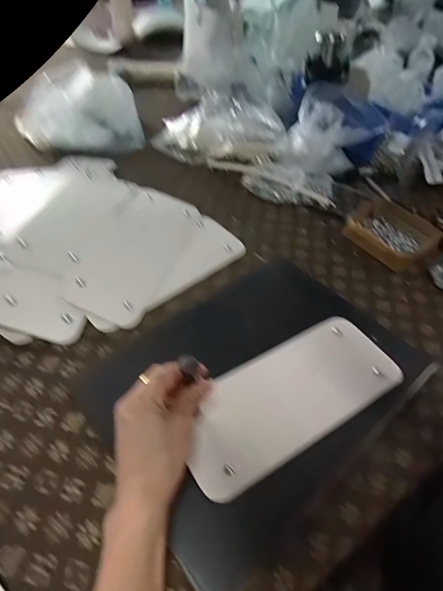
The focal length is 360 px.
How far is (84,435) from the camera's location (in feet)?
1.362

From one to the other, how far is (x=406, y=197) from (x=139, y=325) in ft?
2.125

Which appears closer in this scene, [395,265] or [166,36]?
[395,265]

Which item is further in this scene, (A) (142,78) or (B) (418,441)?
(A) (142,78)

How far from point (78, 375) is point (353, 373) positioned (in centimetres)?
35.9

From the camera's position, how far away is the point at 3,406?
43.2 cm

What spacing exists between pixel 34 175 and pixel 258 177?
0.460m

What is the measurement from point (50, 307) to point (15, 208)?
8.99 inches

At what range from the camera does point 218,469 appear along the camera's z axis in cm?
38.4

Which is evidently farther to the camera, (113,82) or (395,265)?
(113,82)

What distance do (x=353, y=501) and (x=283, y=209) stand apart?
518 millimetres

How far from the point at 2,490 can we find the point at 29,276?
0.276 meters

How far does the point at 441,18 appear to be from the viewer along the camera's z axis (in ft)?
5.038

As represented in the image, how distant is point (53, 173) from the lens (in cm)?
72.5

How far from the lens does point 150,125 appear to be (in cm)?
118.2

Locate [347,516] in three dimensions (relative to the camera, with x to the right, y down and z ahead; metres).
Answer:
(0.131, 0.230, 0.373)

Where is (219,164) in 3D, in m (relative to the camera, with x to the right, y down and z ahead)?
(-0.005, -0.293, 0.806)

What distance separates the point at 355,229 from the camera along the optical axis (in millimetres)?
650

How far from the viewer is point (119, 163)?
0.819m

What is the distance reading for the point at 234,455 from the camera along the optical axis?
39.8cm

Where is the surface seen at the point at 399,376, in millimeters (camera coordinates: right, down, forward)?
(231, 105, 466)

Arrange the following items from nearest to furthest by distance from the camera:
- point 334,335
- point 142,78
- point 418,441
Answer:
point 418,441
point 334,335
point 142,78

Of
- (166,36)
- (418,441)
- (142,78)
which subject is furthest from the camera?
(166,36)
